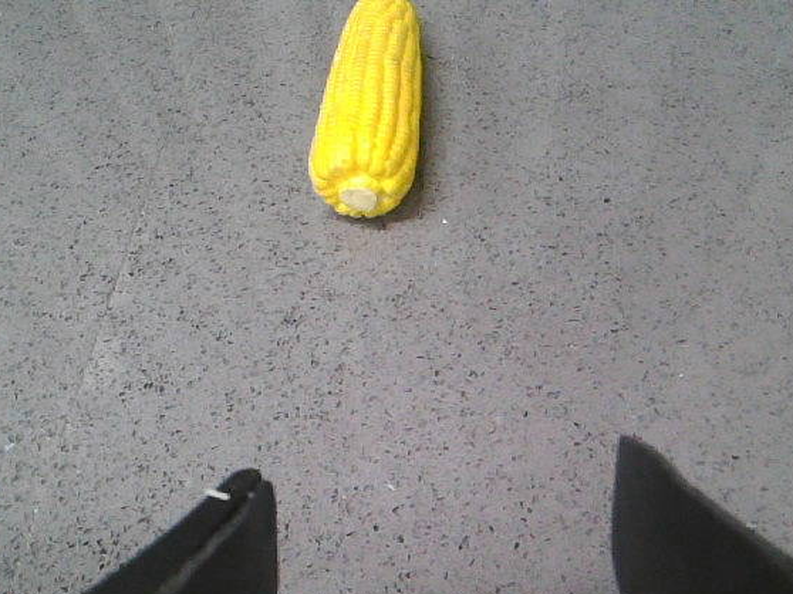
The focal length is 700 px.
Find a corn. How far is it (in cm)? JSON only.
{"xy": [365, 107], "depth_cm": 33.4}
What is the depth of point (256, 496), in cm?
10.4
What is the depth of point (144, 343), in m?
0.311
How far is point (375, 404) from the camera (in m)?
0.290
